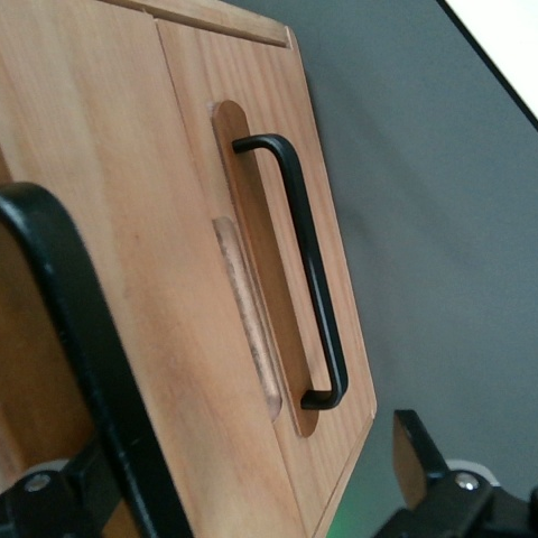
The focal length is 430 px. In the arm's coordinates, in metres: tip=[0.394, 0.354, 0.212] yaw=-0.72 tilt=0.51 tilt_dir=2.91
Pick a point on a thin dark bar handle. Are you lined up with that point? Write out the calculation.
Thin dark bar handle: at (48, 291)
Going straight down, the gripper lands at: (261, 417)
Gap right in the image ≈ -0.023 m
Gap up in the image ≈ 0.067 m
Image right, in the arm's axes = (cos(yaw), sin(yaw)) = (cos(-0.72), sin(-0.72)) = (0.752, -0.659)
Image up, in the arm's axes = (-sin(yaw), cos(yaw)) = (0.659, 0.752)
Move = gap right * image right + gap up * image up = -0.023 * (0.752, -0.659) + 0.067 * (0.659, 0.752) = (0.027, 0.066) m
New position = tip + move = (0.394, 0.354) + (0.027, 0.066) = (0.421, 0.420) m
Distance to move = sqrt(0.027^2 + 0.066^2) = 0.071 m
Lined up (within 0.02 m)? 0.071 >= 0.02, so no
